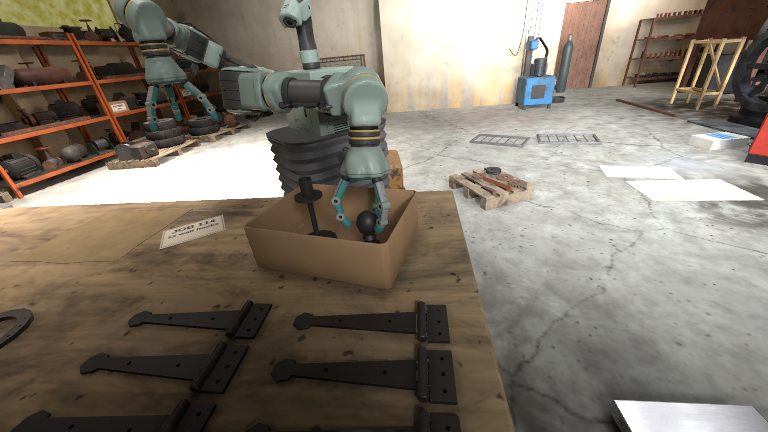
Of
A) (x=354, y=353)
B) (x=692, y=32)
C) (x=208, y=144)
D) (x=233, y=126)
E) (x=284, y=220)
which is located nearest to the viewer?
(x=354, y=353)

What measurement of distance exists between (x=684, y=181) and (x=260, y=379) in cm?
370.7

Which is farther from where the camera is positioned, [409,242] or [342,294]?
[409,242]

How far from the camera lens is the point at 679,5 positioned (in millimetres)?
6694

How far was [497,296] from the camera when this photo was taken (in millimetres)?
1676

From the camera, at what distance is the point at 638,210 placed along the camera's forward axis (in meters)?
2.336

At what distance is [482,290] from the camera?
1726mm

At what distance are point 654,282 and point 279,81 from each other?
6.993 feet

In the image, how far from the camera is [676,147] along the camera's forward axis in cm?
345.2

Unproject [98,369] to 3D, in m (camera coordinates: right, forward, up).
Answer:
(-0.422, 0.440, -0.227)

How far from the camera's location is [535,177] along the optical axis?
3052mm

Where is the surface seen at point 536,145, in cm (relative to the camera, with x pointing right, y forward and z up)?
(201.9, 394.9, 93.4)

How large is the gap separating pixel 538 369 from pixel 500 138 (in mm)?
3720

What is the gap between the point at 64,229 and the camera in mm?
873

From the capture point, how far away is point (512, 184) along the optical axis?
262.3cm

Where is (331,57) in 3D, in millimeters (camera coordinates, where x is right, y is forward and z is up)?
(-1316, 7476, 3973)

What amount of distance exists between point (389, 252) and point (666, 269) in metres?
2.079

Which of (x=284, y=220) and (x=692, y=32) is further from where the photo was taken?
(x=692, y=32)

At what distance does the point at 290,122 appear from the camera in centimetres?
118.7

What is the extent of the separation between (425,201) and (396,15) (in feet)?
21.522

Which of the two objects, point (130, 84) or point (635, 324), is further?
point (130, 84)

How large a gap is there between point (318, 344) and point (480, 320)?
249 mm

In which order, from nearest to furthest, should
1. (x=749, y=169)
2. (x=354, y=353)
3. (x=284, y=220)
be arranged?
(x=354, y=353) → (x=284, y=220) → (x=749, y=169)
